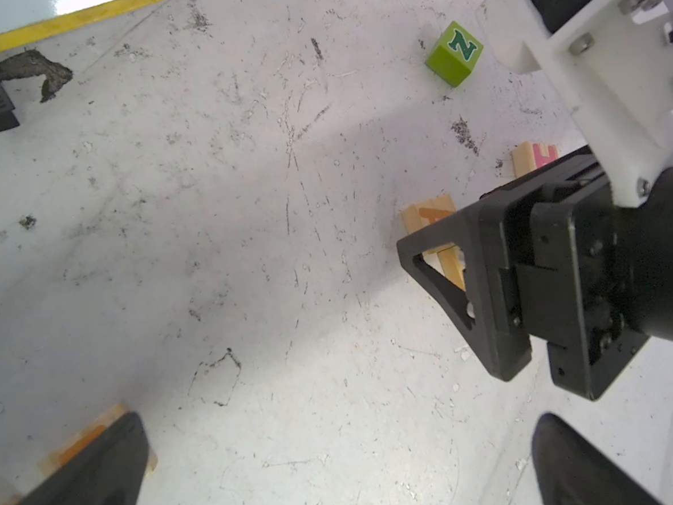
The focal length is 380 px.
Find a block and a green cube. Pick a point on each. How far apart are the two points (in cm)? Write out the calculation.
Block: pixel (534, 155), depth ≈ 27.5 cm
Green cube: pixel (458, 50), depth ≈ 27.0 cm
Gap across the image ≈ 8.8 cm
Depth gap = 27.5 - 27.0 = 0.5 cm
Distance = sqrt(gap across the image^2 + depth gap^2) = sqrt(8.8^2 + 0.5^2) = 8.8 cm
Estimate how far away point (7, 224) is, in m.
0.173
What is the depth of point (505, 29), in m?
0.144
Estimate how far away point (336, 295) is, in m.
0.215
